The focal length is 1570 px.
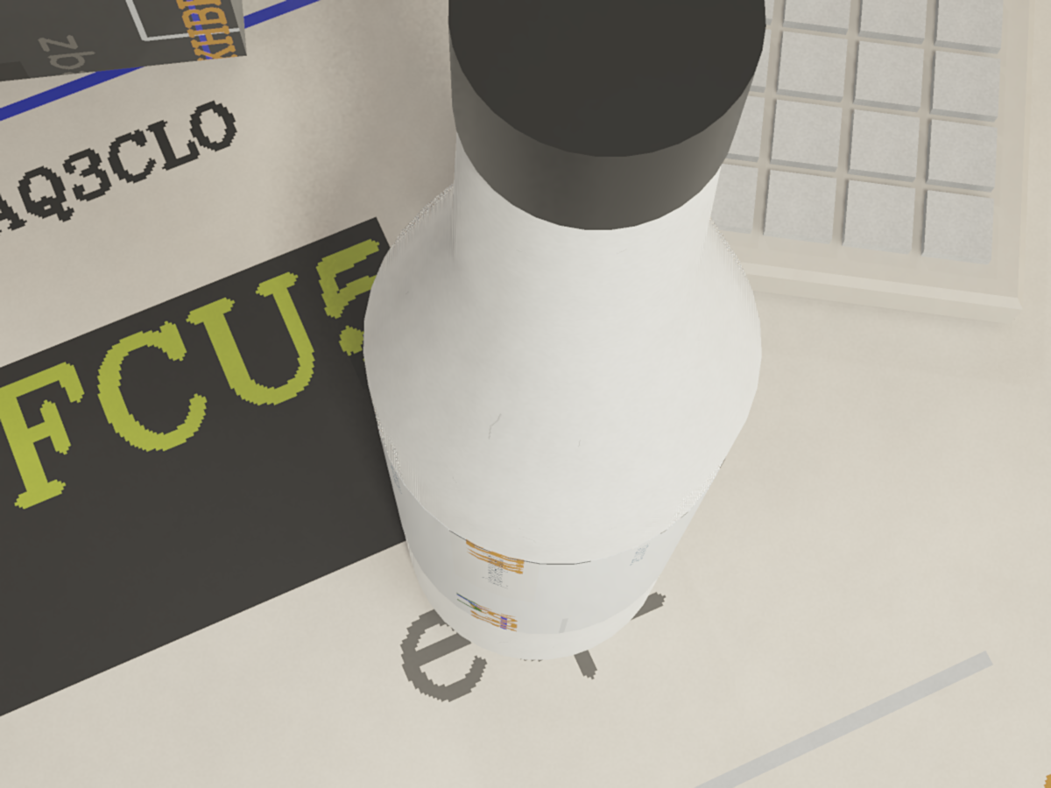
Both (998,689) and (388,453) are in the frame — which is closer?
(388,453)

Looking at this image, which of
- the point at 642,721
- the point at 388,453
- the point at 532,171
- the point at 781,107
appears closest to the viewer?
the point at 532,171

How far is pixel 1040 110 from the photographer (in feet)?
1.326

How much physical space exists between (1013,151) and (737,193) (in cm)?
7.0

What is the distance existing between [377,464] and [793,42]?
0.479 feet

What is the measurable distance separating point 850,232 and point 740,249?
0.026 meters

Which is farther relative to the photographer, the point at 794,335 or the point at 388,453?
the point at 794,335

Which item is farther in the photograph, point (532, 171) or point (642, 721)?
point (642, 721)

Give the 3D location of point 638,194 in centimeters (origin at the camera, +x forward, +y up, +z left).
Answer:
(15.3, 1.9, -1.1)

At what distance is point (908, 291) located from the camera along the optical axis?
1.231 ft

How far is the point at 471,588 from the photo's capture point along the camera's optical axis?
29.2 cm

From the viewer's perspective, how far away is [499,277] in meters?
0.181

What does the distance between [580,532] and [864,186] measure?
0.181m

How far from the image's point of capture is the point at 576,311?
18.2 centimetres

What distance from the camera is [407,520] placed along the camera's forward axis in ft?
0.947

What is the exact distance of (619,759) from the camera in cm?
35.4

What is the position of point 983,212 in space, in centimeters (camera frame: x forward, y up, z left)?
(37.7, 4.3, -11.0)

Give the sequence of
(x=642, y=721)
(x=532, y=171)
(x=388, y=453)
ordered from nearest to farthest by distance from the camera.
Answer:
(x=532, y=171) < (x=388, y=453) < (x=642, y=721)

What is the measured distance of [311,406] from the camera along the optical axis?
1.235ft

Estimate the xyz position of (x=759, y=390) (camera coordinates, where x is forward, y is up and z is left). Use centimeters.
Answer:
(38.0, 0.1, -5.7)

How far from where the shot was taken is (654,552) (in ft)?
0.883

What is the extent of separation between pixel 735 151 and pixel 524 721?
0.144 metres
